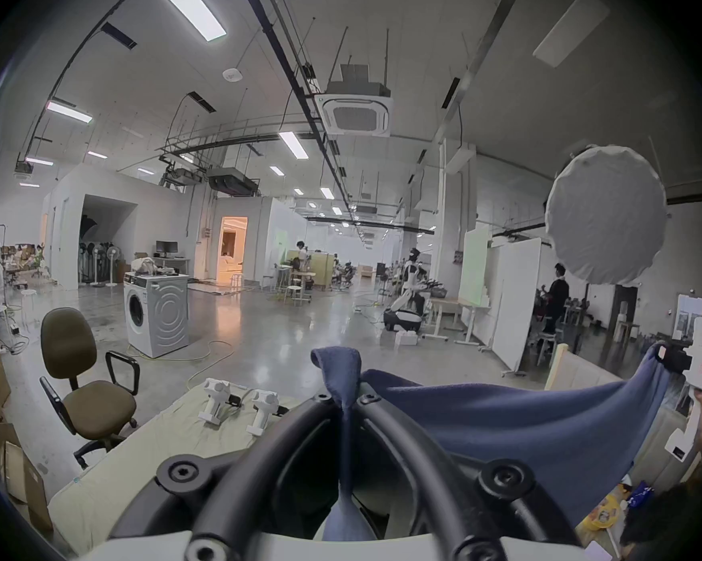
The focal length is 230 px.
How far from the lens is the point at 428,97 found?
12.933 feet

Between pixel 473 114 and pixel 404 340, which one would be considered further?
pixel 473 114

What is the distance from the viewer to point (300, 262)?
6.307 m

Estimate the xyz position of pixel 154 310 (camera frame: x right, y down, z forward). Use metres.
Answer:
(-1.906, 0.280, 1.656)

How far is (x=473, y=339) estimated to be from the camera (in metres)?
3.823

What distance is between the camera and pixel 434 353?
313.6 centimetres

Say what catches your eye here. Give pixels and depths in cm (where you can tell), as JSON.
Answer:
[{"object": "white washing machine", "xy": [157, 311], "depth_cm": 168.6}, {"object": "brown office chair", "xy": [100, 410]}, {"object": "pale green sheet", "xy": [139, 463]}]

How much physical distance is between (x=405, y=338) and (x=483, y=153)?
6052 millimetres

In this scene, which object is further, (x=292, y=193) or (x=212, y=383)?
(x=292, y=193)

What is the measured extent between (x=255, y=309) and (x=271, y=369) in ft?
8.701

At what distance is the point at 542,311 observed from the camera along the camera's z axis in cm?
298.1

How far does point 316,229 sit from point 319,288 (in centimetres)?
193.9

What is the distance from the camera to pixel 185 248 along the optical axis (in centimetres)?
608.4

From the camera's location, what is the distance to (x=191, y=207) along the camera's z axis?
5979 millimetres

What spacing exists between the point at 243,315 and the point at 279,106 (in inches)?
203.19

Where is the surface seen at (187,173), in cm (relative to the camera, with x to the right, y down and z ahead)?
(-502.0, -335.1, 535.6)

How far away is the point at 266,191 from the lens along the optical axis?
7.085 m

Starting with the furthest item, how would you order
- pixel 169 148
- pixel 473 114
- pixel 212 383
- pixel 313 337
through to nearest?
1. pixel 169 148
2. pixel 473 114
3. pixel 313 337
4. pixel 212 383
